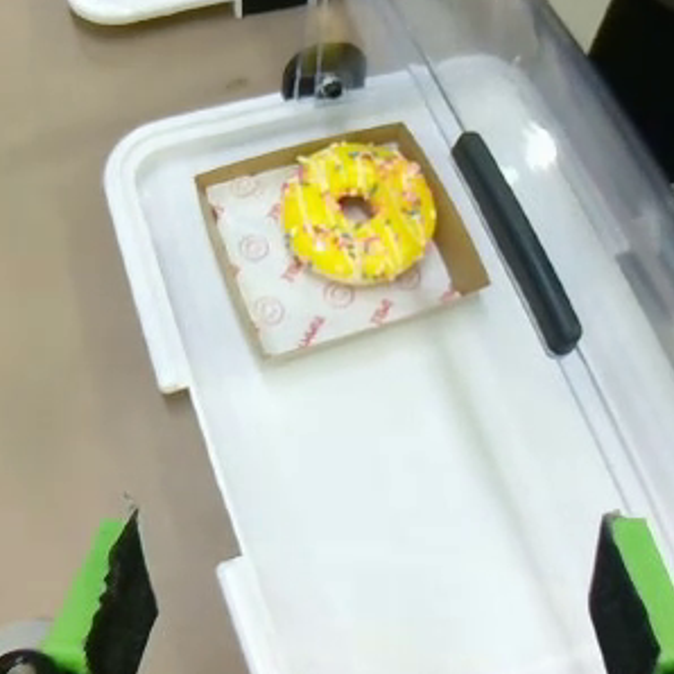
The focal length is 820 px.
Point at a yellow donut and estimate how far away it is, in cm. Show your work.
Position in the image: (356, 252)
Edge pixels: (281, 213), (435, 213)
Size in the image = 435 − 281 = 154 px
Real size ≈ 9.3 cm
Depth = focal length × real size ÷ size in the image = 820 × 9.3 ÷ 154 = 49.5 cm
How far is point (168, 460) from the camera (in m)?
0.446
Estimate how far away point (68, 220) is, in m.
0.506
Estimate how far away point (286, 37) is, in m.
0.591
